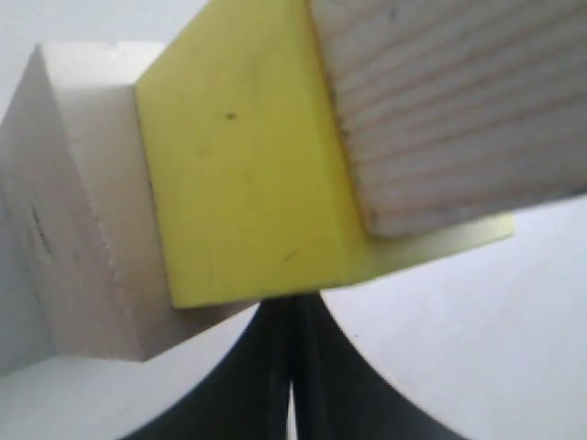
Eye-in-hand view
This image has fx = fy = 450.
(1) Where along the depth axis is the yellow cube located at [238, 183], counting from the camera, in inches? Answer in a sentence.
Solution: The z-distance from the camera to the yellow cube located at [238, 183] is 3.3 inches.
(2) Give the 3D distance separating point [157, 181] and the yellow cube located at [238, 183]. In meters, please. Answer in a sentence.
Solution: The real-world distance between point [157, 181] and the yellow cube located at [238, 183] is approximately 0.033 meters.
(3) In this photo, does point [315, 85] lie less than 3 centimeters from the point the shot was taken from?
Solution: no
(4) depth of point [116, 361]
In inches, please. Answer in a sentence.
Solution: From the viewpoint of this photo, point [116, 361] is 6.9 inches away.
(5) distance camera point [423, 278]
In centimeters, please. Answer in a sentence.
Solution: Looking through the camera, point [423, 278] is about 31.2 centimeters away.
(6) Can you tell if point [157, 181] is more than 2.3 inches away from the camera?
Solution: yes
